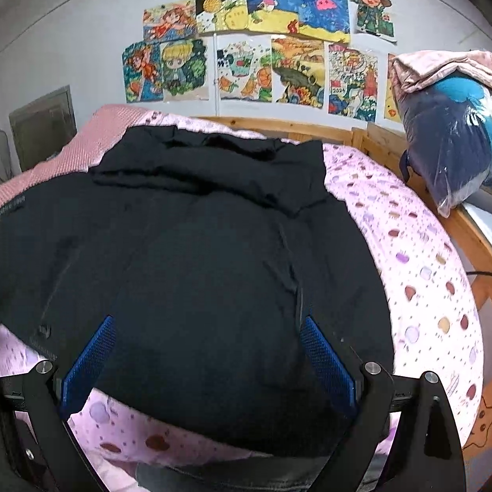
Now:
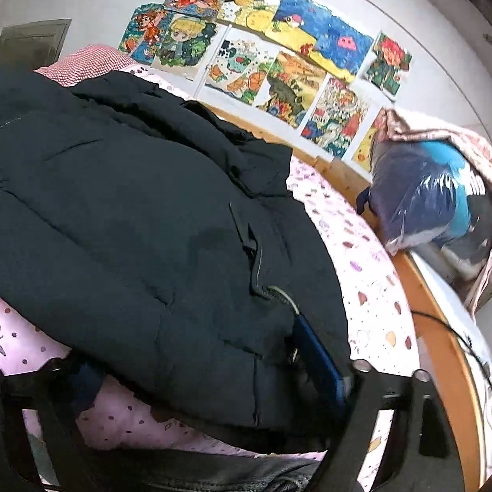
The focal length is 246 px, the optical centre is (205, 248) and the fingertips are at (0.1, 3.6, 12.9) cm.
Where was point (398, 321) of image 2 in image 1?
[452, 303]
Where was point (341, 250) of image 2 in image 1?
[387, 243]
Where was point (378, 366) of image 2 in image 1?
[430, 359]
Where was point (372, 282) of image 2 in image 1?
[420, 270]
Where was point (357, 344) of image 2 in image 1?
[406, 342]
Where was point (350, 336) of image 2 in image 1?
[397, 338]
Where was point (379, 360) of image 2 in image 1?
[431, 352]
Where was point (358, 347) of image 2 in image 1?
[407, 345]
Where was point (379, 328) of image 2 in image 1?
[430, 317]
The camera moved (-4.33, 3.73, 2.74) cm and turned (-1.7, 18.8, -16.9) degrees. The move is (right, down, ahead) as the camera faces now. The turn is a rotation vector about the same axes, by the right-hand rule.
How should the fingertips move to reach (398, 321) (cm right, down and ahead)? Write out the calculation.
Same point in image 1: (452, 303)
Lens distortion: too large to triangulate
Depth by eye: about 20.4 cm
Right of the camera: about 21.9 cm
Down from the camera: about 8.3 cm
From the fingertips = (right, down, depth) - fingertips = (21.9, 8.3, 20.4) - (0.1, 3.6, 12.9) = (21.8, 4.7, 7.5) cm
Is that point where the fingertips would close? no
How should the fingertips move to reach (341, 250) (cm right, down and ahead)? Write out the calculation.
Same point in image 1: (387, 243)
Lens distortion: too large to triangulate
Depth by eye: about 28.1 cm
Right of the camera: about 17.4 cm
Down from the camera: about 0.2 cm
From the fingertips = (right, down, depth) - fingertips = (17.4, 0.2, 28.1) - (0.1, 3.6, 12.9) = (17.3, -3.4, 15.2) cm
Is that point where the fingertips would close? no
